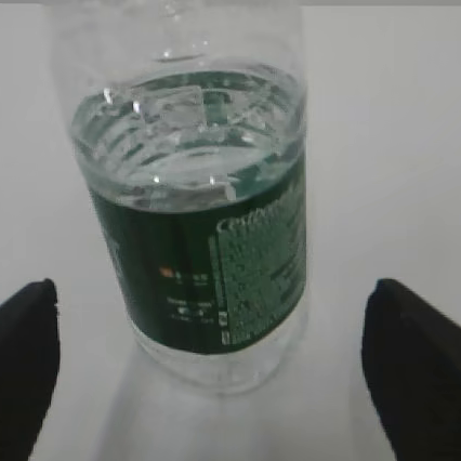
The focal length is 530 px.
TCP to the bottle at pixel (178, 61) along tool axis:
24 cm
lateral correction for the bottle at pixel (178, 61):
Left
